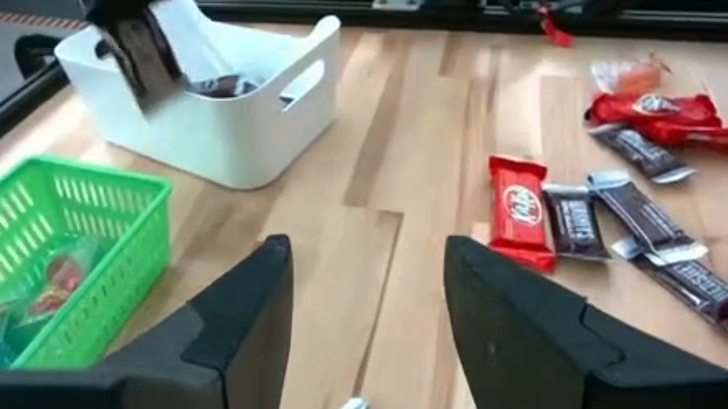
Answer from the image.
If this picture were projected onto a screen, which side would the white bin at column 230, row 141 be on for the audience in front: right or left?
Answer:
left
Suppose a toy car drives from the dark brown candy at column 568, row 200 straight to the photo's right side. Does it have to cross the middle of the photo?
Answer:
no
